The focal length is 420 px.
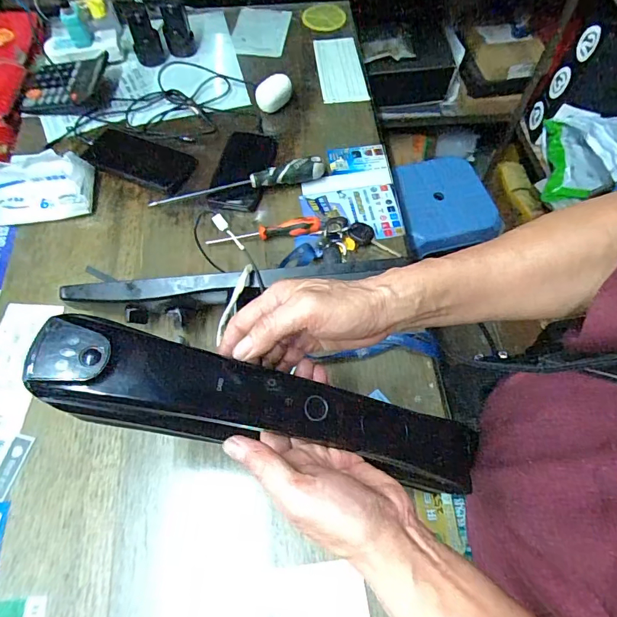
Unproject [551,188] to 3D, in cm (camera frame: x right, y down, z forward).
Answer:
(59.2, -29.2, 103.4)

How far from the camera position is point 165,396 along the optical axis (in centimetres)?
29.8

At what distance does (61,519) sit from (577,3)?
4.313 ft

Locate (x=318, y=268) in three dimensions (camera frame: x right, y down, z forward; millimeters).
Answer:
(11, -46, 483)

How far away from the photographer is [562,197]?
3.398 feet

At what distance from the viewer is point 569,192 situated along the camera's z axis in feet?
3.34

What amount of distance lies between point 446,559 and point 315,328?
0.17m

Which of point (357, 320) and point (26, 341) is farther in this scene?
point (26, 341)

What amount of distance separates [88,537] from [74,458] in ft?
0.28

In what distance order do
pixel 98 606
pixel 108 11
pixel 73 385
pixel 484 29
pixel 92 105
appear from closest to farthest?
pixel 73 385
pixel 98 606
pixel 92 105
pixel 108 11
pixel 484 29

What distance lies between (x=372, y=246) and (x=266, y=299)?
291 mm

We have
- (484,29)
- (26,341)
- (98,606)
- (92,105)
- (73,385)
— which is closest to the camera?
(73,385)

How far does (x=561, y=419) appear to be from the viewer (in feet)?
0.95

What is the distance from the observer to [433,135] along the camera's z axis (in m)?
1.19

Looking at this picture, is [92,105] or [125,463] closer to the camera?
[125,463]

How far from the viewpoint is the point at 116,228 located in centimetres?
63.0

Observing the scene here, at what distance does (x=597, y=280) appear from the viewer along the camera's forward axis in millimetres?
307

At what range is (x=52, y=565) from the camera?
433 mm

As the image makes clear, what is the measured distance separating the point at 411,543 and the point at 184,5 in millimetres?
1047

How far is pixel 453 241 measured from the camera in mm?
1054

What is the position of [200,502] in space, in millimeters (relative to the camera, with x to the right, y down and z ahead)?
(-114, 205, 447)

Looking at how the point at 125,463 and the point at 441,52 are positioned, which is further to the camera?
the point at 441,52

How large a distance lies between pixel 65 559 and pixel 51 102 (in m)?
0.71
